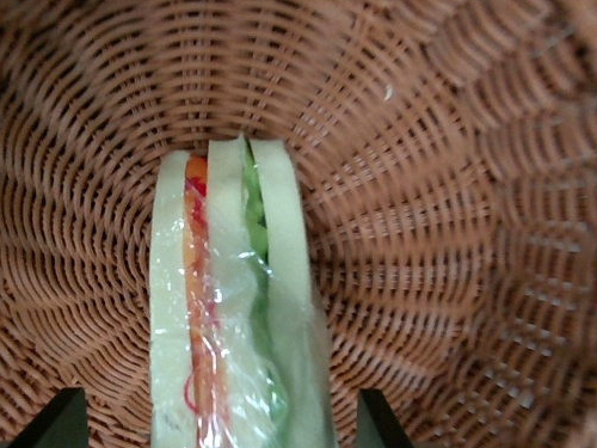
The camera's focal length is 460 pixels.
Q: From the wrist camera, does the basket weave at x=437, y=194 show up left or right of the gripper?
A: right
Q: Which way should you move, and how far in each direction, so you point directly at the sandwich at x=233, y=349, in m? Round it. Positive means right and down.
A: 0.00, -0.03
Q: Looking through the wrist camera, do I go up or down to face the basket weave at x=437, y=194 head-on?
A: up
